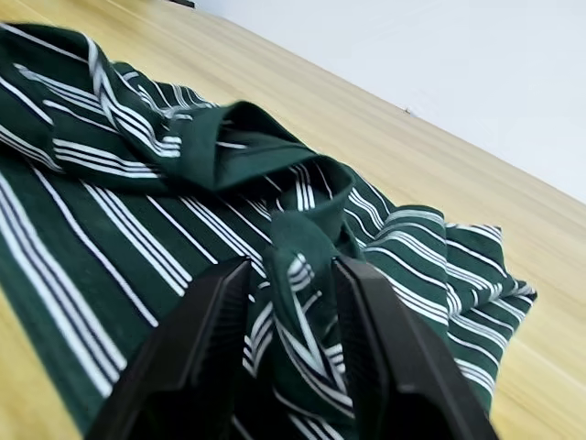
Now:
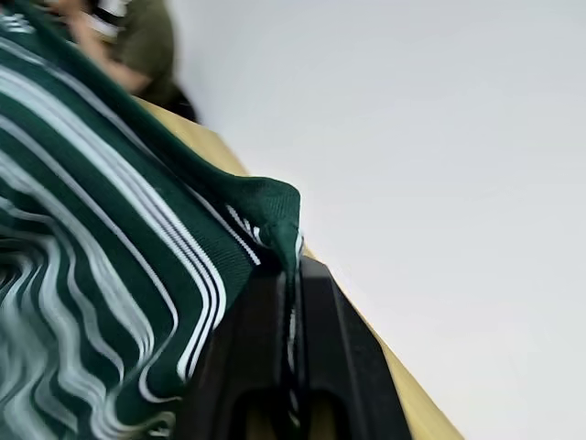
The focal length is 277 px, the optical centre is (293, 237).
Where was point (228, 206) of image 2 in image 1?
moved
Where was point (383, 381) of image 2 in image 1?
on the gripper
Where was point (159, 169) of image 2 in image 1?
moved
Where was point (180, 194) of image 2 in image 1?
moved
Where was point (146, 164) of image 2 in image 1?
moved
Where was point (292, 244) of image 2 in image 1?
on the gripper
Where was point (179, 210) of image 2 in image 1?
moved
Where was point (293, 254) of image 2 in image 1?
on the gripper
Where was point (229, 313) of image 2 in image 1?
on the gripper
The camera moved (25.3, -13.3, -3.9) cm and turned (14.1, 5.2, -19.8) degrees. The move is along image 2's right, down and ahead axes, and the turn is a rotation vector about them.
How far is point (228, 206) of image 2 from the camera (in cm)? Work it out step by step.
Match in image 1: it moved, so can't triangulate
Depth ≈ 10.1 cm
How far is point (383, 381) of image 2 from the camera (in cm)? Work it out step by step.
Match in image 1: it moves with the camera, so can't triangulate
Depth ≈ 5.7 cm
